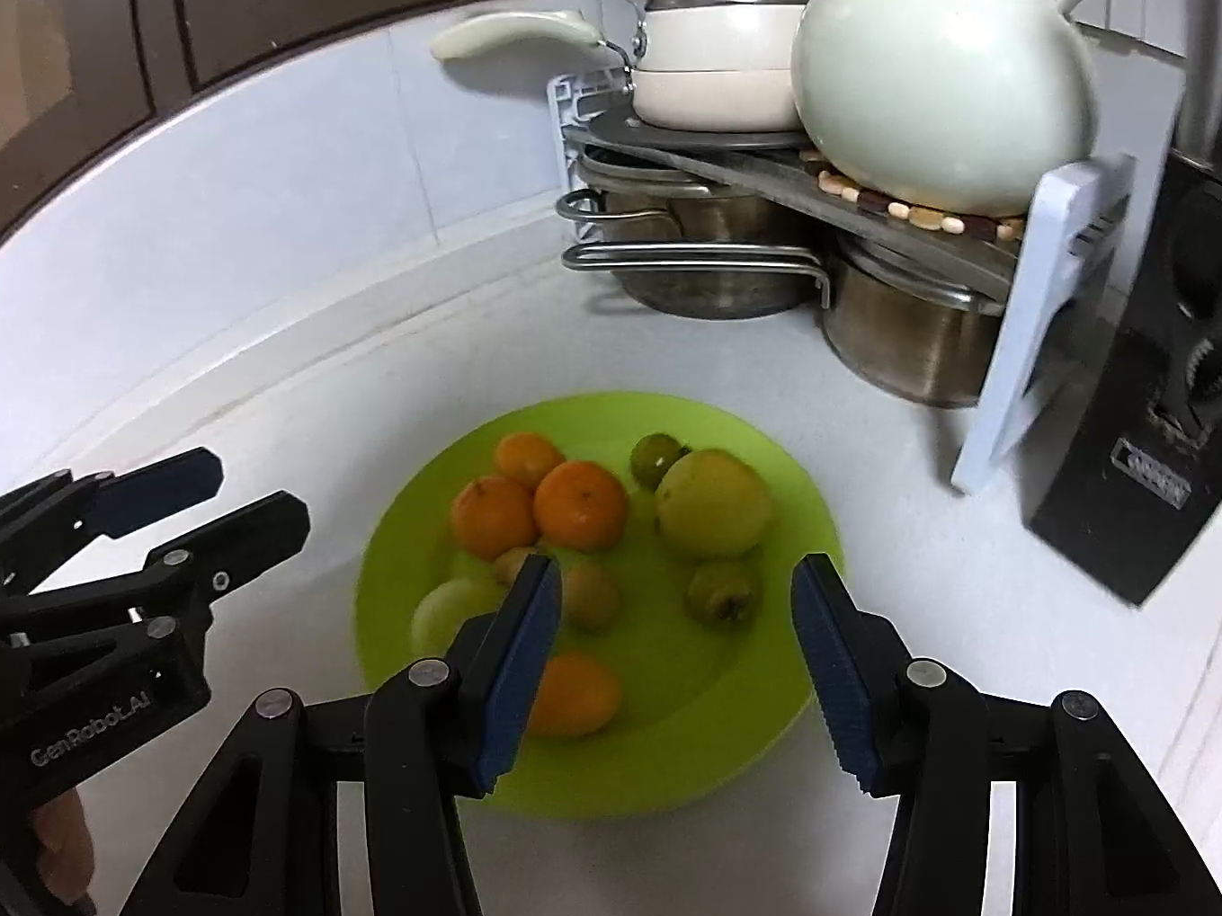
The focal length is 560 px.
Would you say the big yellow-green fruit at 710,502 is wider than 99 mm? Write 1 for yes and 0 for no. 0
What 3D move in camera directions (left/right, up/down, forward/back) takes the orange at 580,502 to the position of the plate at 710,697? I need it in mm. 53 mm to the right / 69 mm down / 40 mm back
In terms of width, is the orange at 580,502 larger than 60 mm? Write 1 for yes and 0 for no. 0
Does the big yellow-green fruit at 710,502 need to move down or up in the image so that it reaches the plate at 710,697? Down
